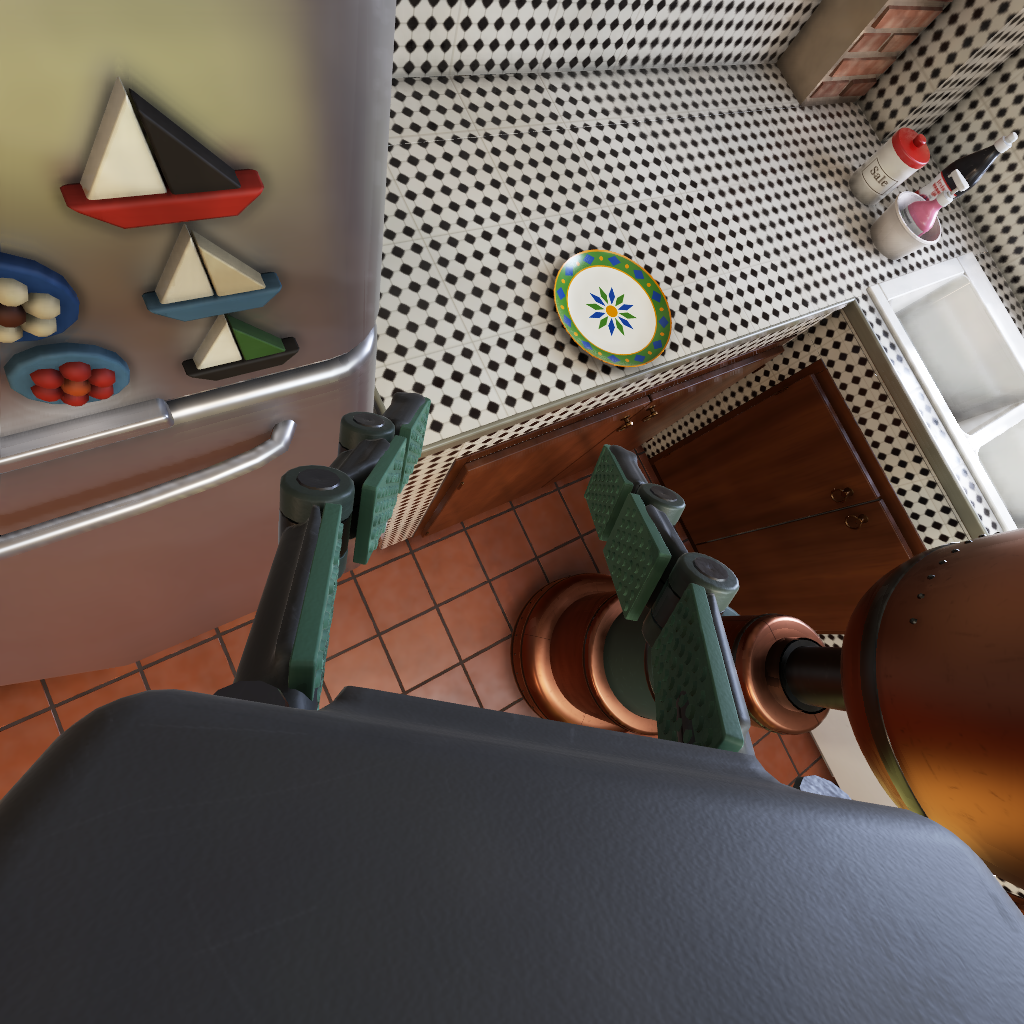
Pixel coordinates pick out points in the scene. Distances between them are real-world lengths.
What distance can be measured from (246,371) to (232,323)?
37 millimetres

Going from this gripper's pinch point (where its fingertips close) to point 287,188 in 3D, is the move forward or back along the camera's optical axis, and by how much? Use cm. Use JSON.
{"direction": "forward", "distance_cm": 1.9}

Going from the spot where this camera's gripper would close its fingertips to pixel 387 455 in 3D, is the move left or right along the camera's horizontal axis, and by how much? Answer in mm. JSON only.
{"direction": "left", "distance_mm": 34}

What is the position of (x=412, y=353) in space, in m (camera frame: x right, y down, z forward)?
(-0.156, -0.249, 0.742)

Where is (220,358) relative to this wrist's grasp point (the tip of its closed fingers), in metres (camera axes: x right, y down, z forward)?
(-0.157, -0.068, 0.085)

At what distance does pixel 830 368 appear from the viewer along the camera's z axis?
1215 millimetres

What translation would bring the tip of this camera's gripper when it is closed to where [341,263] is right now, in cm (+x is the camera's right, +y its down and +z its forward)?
(-8.7, -11.3, 7.2)

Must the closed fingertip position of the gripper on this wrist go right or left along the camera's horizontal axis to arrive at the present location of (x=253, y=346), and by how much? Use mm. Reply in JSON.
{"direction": "left", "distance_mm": 140}

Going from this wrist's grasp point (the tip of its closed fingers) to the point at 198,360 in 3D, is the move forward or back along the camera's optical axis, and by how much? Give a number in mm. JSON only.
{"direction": "forward", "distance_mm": 83}

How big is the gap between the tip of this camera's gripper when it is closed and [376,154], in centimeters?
15.7

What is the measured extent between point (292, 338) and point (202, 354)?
0.047 metres

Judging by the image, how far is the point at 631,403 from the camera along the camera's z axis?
1.048 m

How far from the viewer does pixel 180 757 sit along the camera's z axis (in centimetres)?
3.7

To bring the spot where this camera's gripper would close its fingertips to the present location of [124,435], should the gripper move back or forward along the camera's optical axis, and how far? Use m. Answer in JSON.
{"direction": "forward", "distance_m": 0.101}

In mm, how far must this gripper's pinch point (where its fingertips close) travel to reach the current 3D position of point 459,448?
647

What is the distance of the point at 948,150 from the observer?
1.340 meters

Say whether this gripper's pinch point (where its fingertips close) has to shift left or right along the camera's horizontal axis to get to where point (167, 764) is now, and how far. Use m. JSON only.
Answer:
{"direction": "left", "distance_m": 0.026}

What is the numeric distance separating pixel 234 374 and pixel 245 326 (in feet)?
0.110

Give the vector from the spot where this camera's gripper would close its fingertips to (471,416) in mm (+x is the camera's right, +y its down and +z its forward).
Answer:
(-64, -136, 578)

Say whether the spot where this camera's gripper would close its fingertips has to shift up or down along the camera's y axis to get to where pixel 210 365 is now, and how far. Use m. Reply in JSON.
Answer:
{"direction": "up", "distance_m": 0.065}
